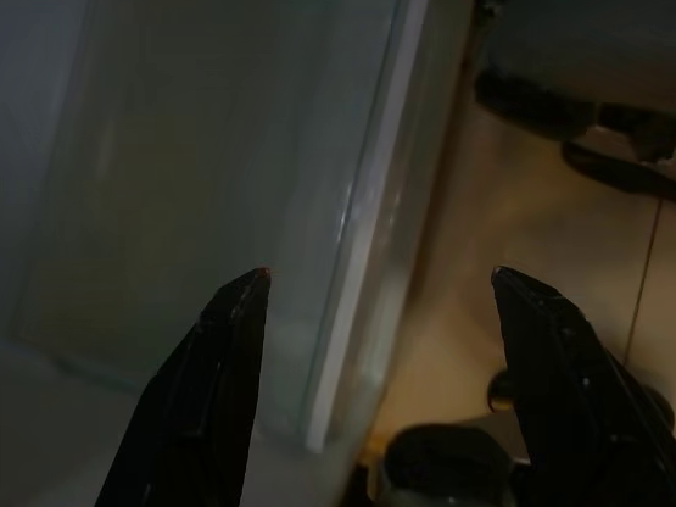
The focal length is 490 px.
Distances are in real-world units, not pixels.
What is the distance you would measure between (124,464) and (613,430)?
0.218 ft

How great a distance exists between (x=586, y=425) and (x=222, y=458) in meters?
0.05

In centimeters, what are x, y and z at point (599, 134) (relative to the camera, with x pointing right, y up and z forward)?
(22.2, 10.1, 40.1)

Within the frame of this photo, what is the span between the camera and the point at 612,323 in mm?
607

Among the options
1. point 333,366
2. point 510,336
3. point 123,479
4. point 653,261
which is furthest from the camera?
point 653,261

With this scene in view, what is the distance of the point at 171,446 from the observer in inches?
2.63

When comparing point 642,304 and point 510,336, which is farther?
point 642,304

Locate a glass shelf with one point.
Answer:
(364,227)

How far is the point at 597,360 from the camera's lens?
0.07m

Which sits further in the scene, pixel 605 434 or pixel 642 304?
pixel 642 304

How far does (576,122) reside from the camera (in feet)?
1.13

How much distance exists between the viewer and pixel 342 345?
1.015 ft

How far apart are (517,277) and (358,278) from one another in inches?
8.42

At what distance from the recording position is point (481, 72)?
1.187 ft

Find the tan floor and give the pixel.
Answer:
[498, 251]

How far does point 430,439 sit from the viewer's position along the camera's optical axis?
361 millimetres

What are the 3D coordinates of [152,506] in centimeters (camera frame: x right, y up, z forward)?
(-2.4, -3.2, 6.3)

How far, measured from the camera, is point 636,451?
0.210ft
